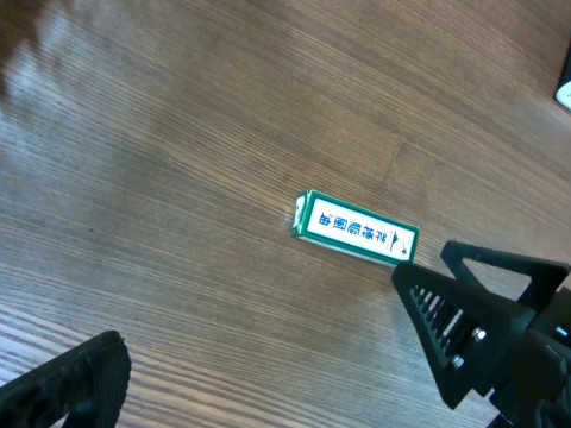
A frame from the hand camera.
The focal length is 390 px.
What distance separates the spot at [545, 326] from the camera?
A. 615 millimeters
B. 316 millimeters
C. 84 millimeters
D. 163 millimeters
D
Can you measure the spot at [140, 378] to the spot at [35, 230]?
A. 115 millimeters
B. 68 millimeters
A
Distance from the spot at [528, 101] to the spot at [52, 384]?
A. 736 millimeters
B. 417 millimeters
B
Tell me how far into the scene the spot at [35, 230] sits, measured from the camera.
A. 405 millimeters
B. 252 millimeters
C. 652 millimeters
B
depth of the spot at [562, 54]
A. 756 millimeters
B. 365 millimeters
B
